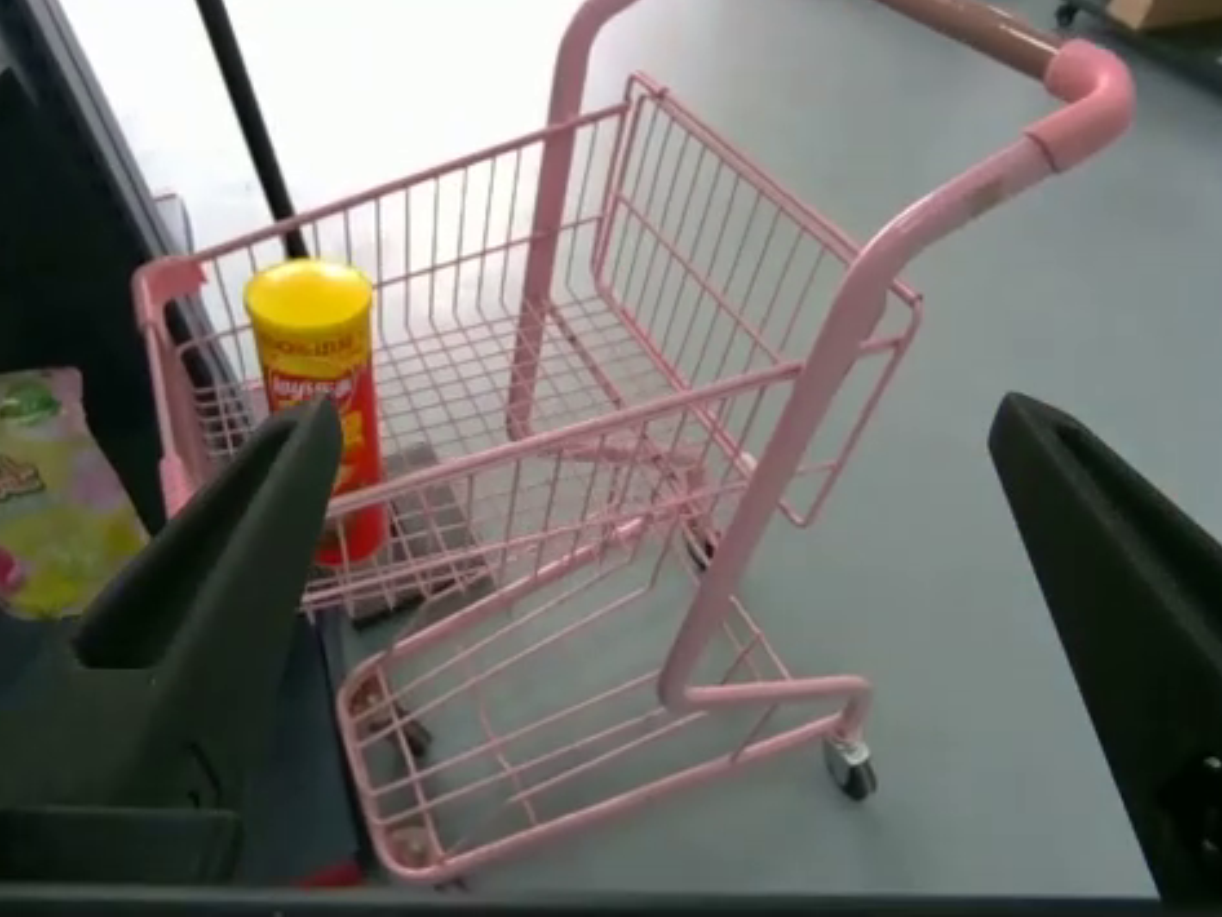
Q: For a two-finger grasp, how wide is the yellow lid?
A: 6.7 centimeters
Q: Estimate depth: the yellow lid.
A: 47.7 centimeters
